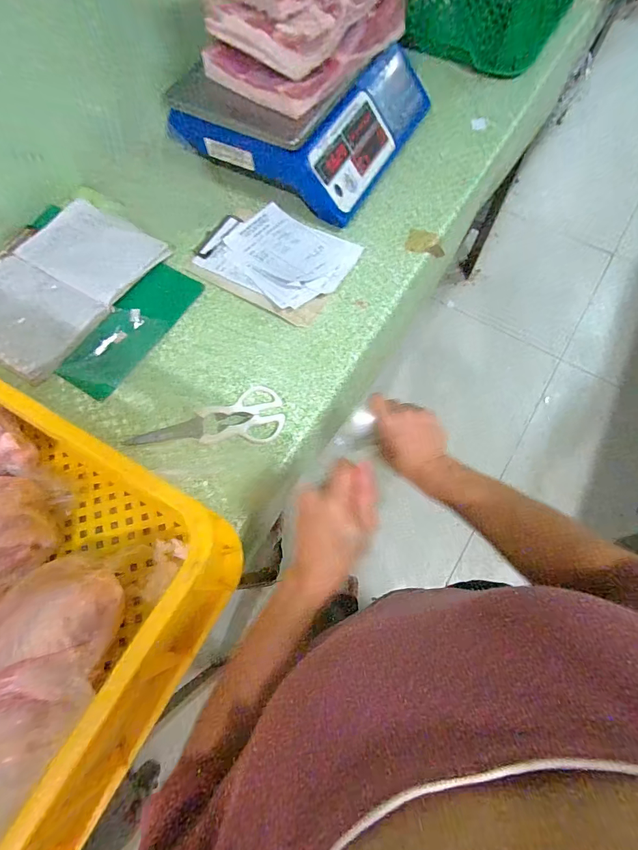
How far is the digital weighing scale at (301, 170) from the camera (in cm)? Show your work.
Edges: (171, 134), (412, 65)
Real span ≈ 41.0 cm
Apparent span = √((412 − 171)² + (134 − 65)²) = 251 px
Focal length ≈ 390 px
Distance from the camera = focal length × real span / apparent span = 390 × 41.0 / 251 = 63.7 cm
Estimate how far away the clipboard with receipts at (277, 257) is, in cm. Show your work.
Edges: (213, 230), (335, 291)
Real span ≈ 20.9 cm
Apparent span = √((335 − 213)² + (291 − 230)²) = 136 px
Distance from the camera = focal length × real span / apparent span = 390 × 20.9 / 136 = 59.9 cm
